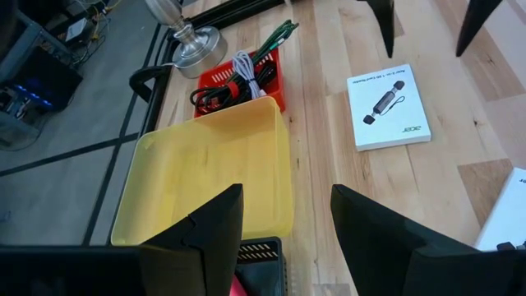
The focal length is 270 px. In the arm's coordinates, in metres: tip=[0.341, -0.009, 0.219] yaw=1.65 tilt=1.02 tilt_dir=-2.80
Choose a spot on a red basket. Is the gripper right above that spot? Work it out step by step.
Red basket: at (238, 78)
Going straight down, the gripper lands at: (359, 283)
Offset right in the image ≈ -0.127 m
Offset up in the image ≈ 0.311 m
Image right, in the arm's axes = (cos(yaw), sin(yaw)) = (cos(1.65), sin(1.65)) = (-0.079, 0.997)
Image up, in the arm's axes = (-sin(yaw), cos(yaw)) = (-0.997, -0.079)
Move = offset right × image right + offset up × image up = -0.127 × (-0.079, 0.997) + 0.311 × (-0.997, -0.079) = (-0.300, -0.151) m
Goal = tip + move = (0.341, -0.009) + (-0.300, -0.151) = (0.041, -0.160) m
Length of the move = √((-0.300)² + (-0.151)²) = 0.336 m
Lined up (within 0.02 m)? 0.336 ≥ 0.02, so no
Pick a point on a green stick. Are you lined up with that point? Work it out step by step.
Green stick: at (275, 37)
Going straight down, the gripper lands at: (359, 283)
Offset right in the image ≈ -0.046 m
Offset up in the image ≈ 0.329 m
Image right, in the arm's axes = (cos(yaw), sin(yaw)) = (cos(1.65), sin(1.65)) = (-0.079, 0.997)
Image up, in the arm's axes = (-sin(yaw), cos(yaw)) = (-0.997, -0.079)
Move = offset right × image right + offset up × image up = -0.046 × (-0.079, 0.997) + 0.329 × (-0.997, -0.079) = (-0.324, -0.072) m
Goal = tip + move = (0.341, -0.009) + (-0.324, -0.072) = (0.017, -0.081) m
Length of the move = √((-0.324)² + (-0.072)²) = 0.332 m
Lined up (within 0.02 m)? 0.332 ≥ 0.02, so no
